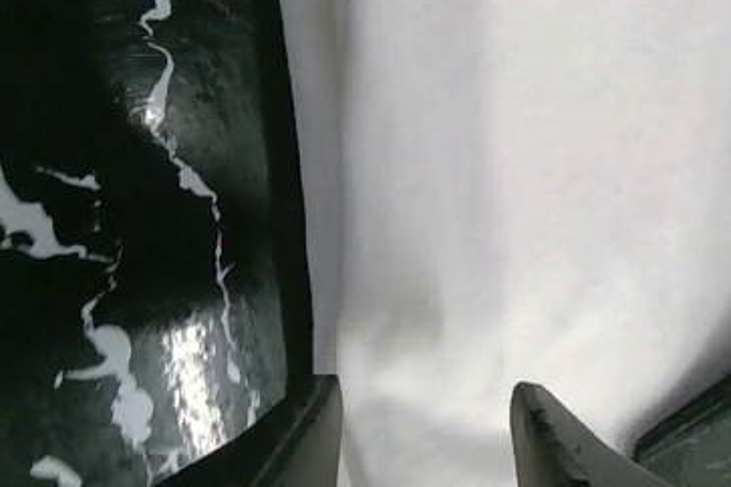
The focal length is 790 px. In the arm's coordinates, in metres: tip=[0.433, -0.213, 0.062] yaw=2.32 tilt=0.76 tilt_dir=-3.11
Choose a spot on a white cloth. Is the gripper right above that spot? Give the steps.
White cloth: pixel (627, 63)
Going straight down, the gripper lands at: (345, 345)
Offset right in the picture ~ 0.076 m
Offset up in the picture ~ 0.061 m
Picture right, in the arm's axes = (cos(yaw), sin(yaw)) = (cos(2.32), sin(2.32)) = (-0.681, 0.732)
Picture up, in the arm's axes = (-sin(yaw), cos(yaw)) = (-0.732, -0.681)
Move = offset right * picture right + offset up * picture up = 0.076 * (-0.681, 0.732) + 0.061 * (-0.732, -0.681) = (-0.096, 0.014) m
Goal = tip + move = (0.433, -0.213) + (-0.096, 0.014) = (0.337, -0.199) m
Length of the move = sqrt((-0.096)**2 + 0.014**2) = 0.097 m
Lined up (within 0.02 m)? 0.097 >= 0.02, so no
